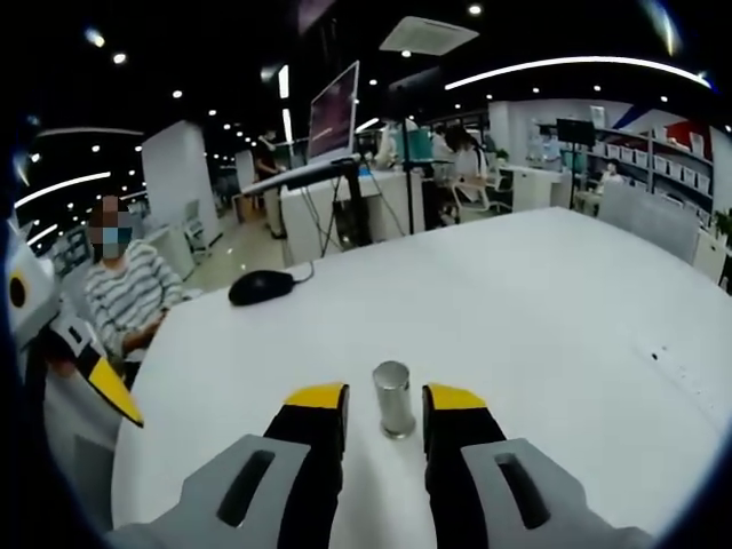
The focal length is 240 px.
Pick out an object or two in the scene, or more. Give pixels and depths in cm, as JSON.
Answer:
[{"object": "black mouse", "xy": [261, 287], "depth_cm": 32.6}, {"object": "bare metal pin", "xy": [395, 397], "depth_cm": 11.9}]

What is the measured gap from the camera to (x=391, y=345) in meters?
0.23

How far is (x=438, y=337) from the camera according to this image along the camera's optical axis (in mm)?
229

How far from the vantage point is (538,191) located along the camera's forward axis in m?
2.50

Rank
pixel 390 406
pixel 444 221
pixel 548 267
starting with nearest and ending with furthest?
pixel 390 406 < pixel 548 267 < pixel 444 221

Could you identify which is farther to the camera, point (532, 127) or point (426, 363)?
point (532, 127)

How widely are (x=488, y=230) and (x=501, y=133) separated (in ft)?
18.88

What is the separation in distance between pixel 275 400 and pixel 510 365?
0.21m

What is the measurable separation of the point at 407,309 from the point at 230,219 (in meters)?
5.50

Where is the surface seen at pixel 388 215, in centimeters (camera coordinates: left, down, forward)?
(-8.2, -52.1, 194.1)

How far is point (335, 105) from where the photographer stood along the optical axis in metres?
0.49

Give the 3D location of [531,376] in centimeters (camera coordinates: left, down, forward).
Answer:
(-13.1, 8.4, 16.5)

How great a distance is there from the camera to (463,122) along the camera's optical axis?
4665 mm

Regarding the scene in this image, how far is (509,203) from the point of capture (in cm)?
303.7

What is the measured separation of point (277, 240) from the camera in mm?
3304

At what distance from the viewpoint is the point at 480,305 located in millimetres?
265

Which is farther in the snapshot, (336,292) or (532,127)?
(532,127)

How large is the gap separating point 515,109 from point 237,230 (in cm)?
676.6
